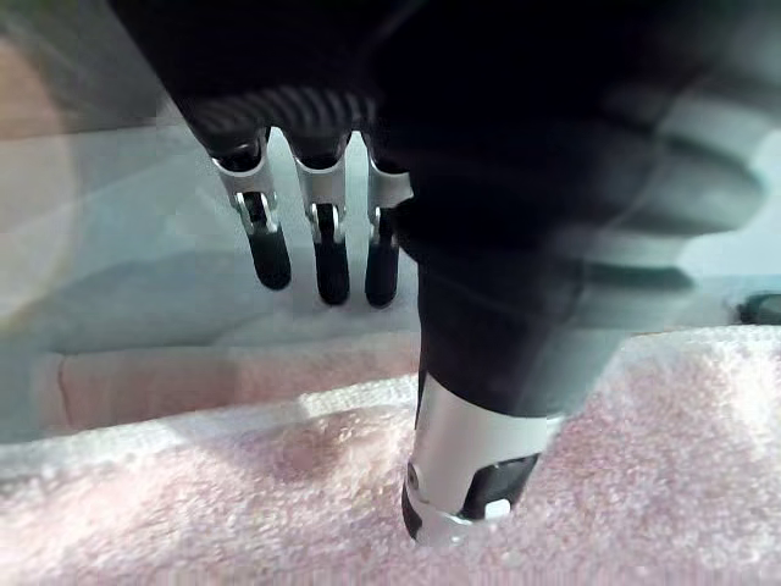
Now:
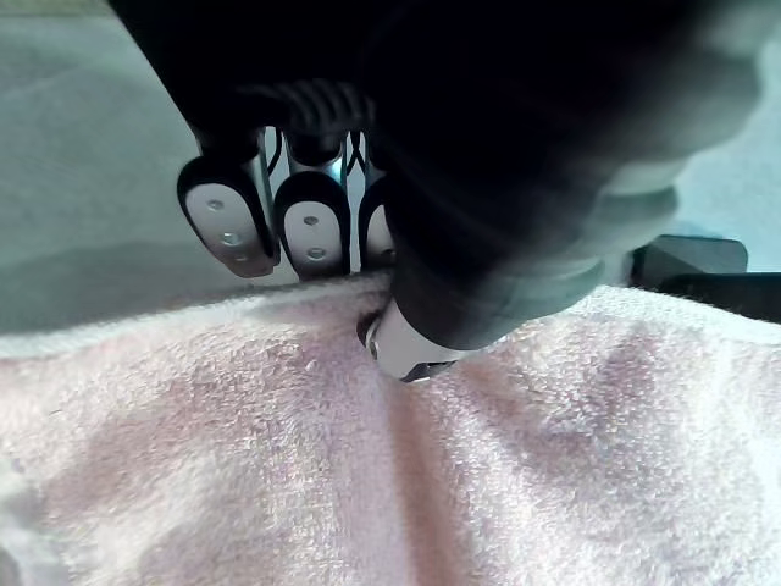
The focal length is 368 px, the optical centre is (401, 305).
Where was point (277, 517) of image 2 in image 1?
out of view
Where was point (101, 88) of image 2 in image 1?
[155, 200]
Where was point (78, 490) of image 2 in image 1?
out of view
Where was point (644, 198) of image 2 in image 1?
on the gripper
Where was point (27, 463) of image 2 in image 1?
out of view
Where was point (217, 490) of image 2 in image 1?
out of view
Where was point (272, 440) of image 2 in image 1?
out of view
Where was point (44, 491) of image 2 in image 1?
out of view
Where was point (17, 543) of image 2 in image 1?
out of view
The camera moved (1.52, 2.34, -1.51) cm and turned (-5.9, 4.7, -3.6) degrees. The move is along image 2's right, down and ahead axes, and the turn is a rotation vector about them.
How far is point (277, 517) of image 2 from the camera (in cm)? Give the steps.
Match in image 1: out of view, so can't triangulate
Estimated depth: about 11.7 cm
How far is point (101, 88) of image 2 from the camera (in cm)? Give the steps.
Match in image 1: (155, 200)
Lens distortion: small
With the camera's turn undone = (155, 200) rotated by (5.9, -4.7, 3.6) degrees = (107, 131)
Shift in y = 131 - 88 = 43 px
Pixels from centre = 131 - 305 = -174 px
Depth = (focal length * move down - pixels from centre * move ahead) / shift = (368 * 2.34 - (-174) * (-1.51)) / 43 = (861.12 - 262.74) / 43 = 598.38 / 43 = 13.9 cm
